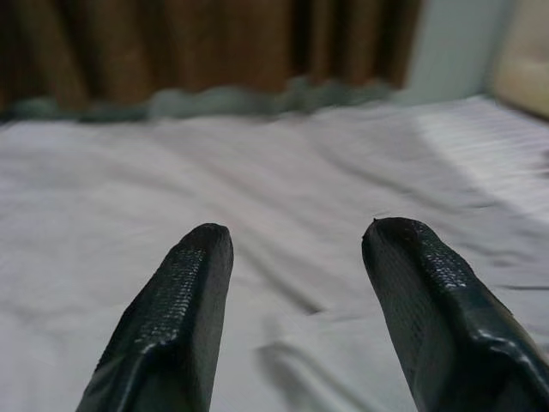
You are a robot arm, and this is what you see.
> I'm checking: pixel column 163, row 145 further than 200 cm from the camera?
No.
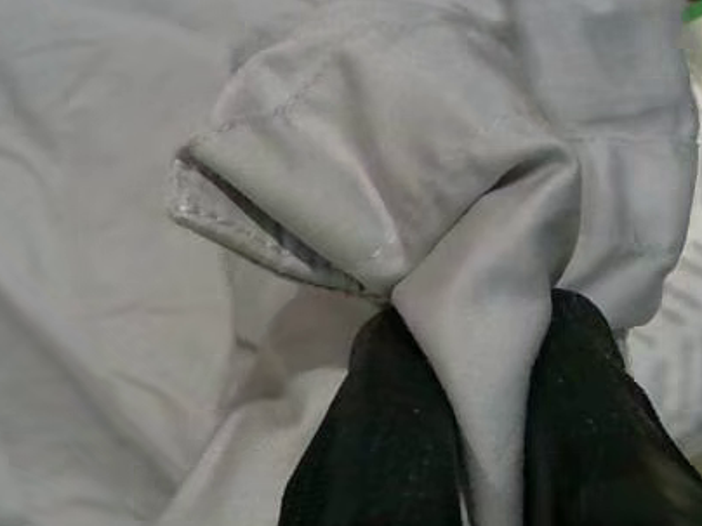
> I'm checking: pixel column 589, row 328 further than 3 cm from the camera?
Yes.
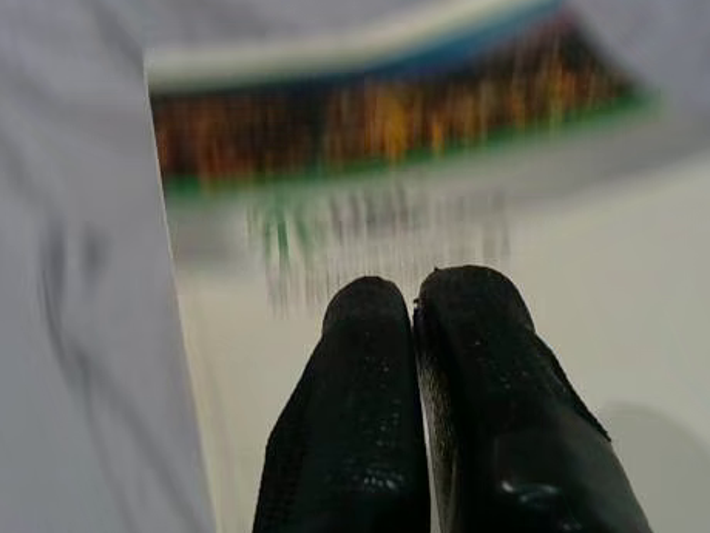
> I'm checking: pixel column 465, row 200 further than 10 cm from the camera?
Yes.
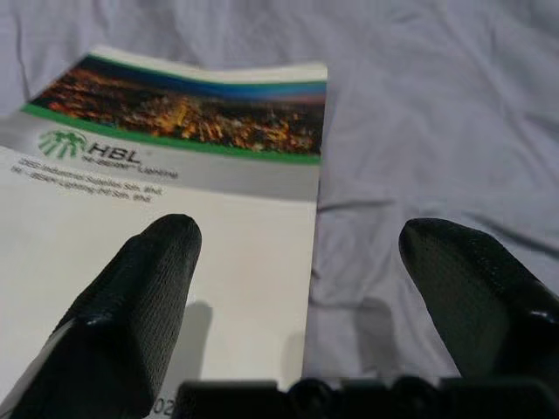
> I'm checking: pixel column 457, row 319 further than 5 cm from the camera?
Yes.
